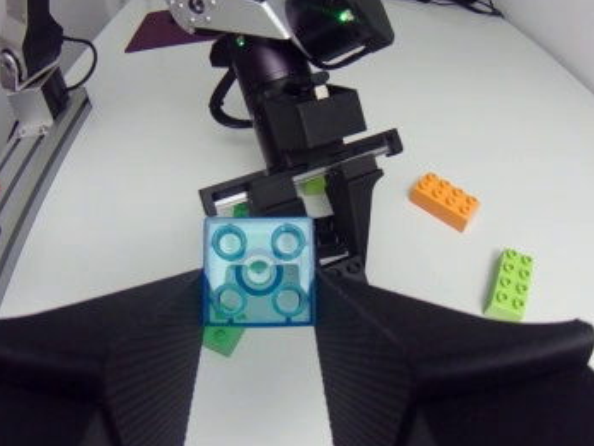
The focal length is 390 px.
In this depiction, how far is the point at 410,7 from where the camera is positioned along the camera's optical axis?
78.5 cm

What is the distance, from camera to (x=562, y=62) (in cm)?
62.3

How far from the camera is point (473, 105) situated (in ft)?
1.631

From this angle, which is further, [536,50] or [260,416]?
[536,50]

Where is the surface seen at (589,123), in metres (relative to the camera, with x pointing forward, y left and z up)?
(0.476, -0.472, 0.138)

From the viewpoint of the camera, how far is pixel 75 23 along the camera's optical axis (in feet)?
6.209

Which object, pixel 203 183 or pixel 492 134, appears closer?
pixel 203 183

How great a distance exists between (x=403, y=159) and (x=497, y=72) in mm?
330

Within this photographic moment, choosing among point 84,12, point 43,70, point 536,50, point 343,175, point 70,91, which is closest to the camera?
point 343,175

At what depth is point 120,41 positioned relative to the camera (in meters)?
0.690

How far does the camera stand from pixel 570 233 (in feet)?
1.122

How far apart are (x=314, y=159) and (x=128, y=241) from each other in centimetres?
20.1

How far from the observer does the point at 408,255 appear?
336 millimetres

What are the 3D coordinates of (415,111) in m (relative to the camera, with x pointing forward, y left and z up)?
(0.483, -0.159, 0.143)

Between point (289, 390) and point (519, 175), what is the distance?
1.135 ft

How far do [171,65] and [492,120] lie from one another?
51.2 cm

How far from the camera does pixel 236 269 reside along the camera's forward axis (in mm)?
107

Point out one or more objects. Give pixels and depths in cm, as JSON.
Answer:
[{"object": "blue brick", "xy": [265, 274], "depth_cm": 10.7}]
